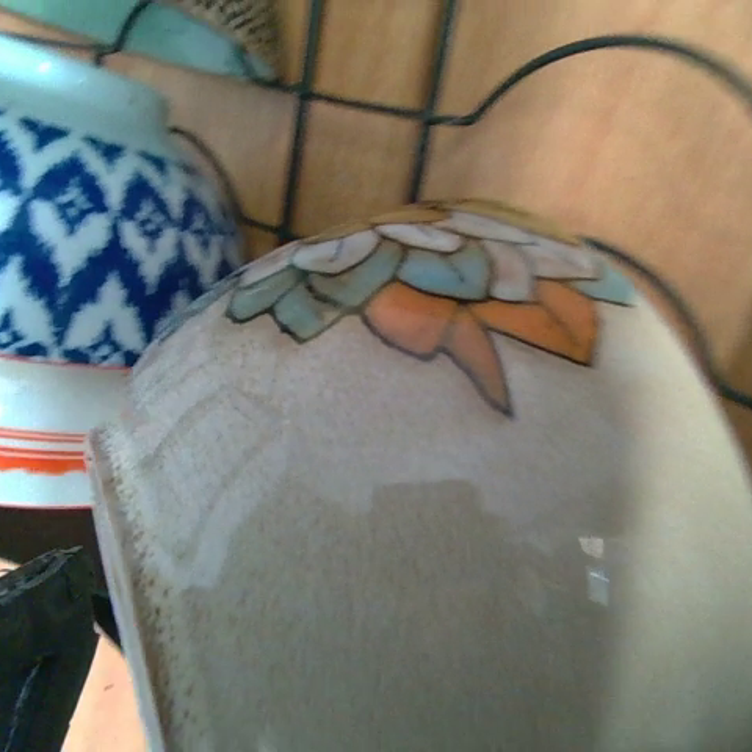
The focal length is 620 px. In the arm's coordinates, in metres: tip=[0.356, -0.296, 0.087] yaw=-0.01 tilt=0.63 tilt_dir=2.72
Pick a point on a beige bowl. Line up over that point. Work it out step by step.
Beige bowl: at (426, 494)
Spot straight below the gripper: (548, 454)
Gap right in the image: about 0.017 m (measured parallel to the ground, though from here the point appears left of the landing spot)
Gap up in the image: about 0.026 m (measured parallel to the ground, though from here the point appears below the landing spot)
Image right, in the arm's axes = (cos(yaw), sin(yaw)) = (cos(-0.01), sin(-0.01)) = (1.000, -0.010)
Image up, in the arm's axes = (-sin(yaw), cos(yaw)) = (0.010, 1.000)
Move = gap right * image right + gap up * image up = 0.017 * (1.000, -0.010) + 0.026 * (0.010, 1.000) = (0.017, 0.026) m
Goal = tip + move = (0.356, -0.296) + (0.017, 0.026) = (0.373, -0.270) m
Length of the move = sqrt(0.017^2 + 0.026^2) = 0.031 m
Already lined up (within 0.02 m)? 0.031 >= 0.02, so no
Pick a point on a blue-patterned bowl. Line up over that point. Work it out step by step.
Blue-patterned bowl: at (50, 226)
Spot straight below the gripper: (548, 454)
Gap right in the image: about -0.067 m
Gap up in the image: about 0.055 m
Image right, in the arm's axes = (cos(yaw), sin(yaw)) = (cos(-0.01), sin(-0.01)) = (1.000, -0.010)
Image up, in the arm's axes = (-sin(yaw), cos(yaw)) = (0.010, 1.000)
Move = gap right * image right + gap up * image up = -0.067 * (1.000, -0.010) + 0.055 * (0.010, 1.000) = (-0.066, 0.056) m
Goal = tip + move = (0.356, -0.296) + (-0.066, 0.056) = (0.290, -0.240) m
Length of the move = sqrt((-0.066)^2 + 0.056^2) = 0.087 m
Already lined up (within 0.02 m)? 0.087 >= 0.02, so no
